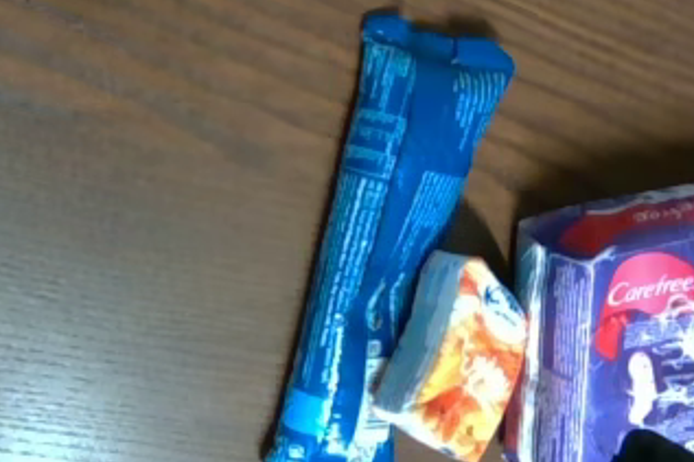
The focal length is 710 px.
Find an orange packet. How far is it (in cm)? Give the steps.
Location: (445, 388)
Opposite edges: (425, 442), (489, 272)
Size in pixels = sqrt((489 - 425)**2 + (442 - 272)**2) = 182 px
True size ~ 7.1 cm
Distance = focal length * true size / size in pixels = 710 * 7.1 / 182 = 27.7 cm
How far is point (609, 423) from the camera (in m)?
0.29
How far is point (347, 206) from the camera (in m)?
0.28
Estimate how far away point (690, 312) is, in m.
0.29
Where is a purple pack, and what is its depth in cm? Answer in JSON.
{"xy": [655, 270], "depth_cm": 27.8}
